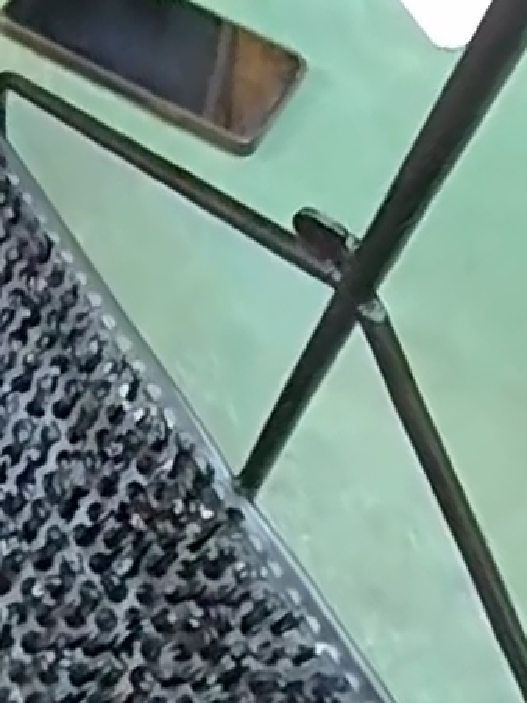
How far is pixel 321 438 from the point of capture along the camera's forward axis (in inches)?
19.05

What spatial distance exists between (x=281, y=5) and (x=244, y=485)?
0.327m

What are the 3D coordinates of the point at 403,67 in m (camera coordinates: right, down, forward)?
(0.076, -0.156, 0.598)

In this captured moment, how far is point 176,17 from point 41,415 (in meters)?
0.298

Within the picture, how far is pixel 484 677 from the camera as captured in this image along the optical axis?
1.531 feet

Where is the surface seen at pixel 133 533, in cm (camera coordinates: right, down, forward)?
(-4.9, 6.8, 40.8)

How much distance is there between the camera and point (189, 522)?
1.352ft

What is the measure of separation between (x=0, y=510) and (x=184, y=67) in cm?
29.8

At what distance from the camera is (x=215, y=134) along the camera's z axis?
58.6 centimetres

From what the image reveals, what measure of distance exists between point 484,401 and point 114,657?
0.230 m

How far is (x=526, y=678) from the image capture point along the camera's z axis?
0.336 meters

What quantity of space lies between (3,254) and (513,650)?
0.804 ft

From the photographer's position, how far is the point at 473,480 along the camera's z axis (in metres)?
0.517

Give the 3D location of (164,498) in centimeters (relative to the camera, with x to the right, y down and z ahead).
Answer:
(-3.8, 5.5, 41.4)

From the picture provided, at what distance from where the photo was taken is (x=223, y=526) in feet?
1.358

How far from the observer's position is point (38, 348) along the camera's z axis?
16.88 inches

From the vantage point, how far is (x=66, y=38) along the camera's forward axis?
1.903ft
